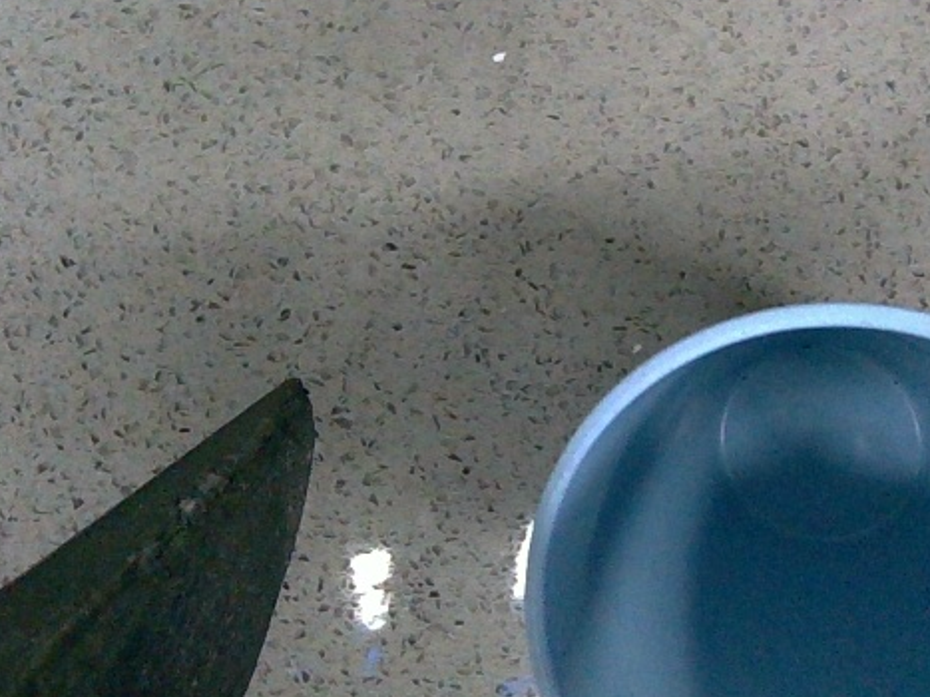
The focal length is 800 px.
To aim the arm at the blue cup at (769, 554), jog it thirty-three millimetres to the right and seventy-one millimetres down.
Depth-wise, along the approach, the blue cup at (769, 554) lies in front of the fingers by thirty-eight millimetres.
